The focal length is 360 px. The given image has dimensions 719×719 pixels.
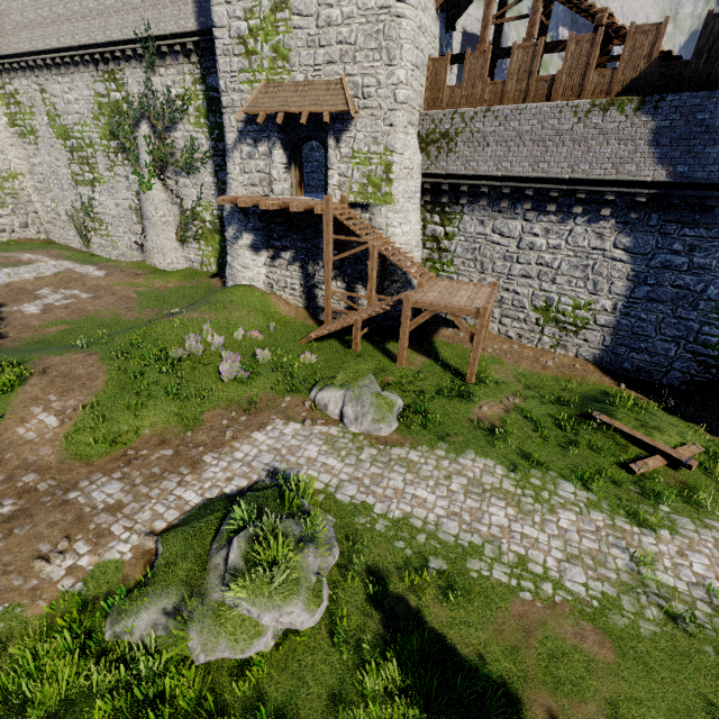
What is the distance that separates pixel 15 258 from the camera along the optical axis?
2633 centimetres

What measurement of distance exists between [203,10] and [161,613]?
27.0m

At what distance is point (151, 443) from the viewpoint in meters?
11.2

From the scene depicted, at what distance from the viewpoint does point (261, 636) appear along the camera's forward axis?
6219 mm

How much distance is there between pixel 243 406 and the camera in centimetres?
1311

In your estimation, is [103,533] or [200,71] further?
[200,71]

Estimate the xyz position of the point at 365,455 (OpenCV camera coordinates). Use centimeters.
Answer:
(19, 297, 1110)

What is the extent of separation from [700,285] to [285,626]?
1729 centimetres

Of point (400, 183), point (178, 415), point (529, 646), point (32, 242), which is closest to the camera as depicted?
point (529, 646)

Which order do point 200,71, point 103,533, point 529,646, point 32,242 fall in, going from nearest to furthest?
point 529,646 → point 103,533 → point 200,71 → point 32,242

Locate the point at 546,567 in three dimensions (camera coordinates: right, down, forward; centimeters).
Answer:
(421, 469, 809)

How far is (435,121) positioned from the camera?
1673 cm

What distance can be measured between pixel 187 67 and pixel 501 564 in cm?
2905

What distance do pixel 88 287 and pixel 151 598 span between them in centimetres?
2322

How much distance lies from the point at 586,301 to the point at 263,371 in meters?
14.3

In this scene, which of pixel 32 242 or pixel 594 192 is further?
pixel 32 242

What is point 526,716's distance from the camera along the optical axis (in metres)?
5.78

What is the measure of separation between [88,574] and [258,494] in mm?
3629

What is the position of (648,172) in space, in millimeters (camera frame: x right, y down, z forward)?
(10316, -6671, 12820)

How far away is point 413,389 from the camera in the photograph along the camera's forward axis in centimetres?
1454

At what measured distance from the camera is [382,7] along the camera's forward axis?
46.3ft

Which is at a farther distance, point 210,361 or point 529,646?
point 210,361

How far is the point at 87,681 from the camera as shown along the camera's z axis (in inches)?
230
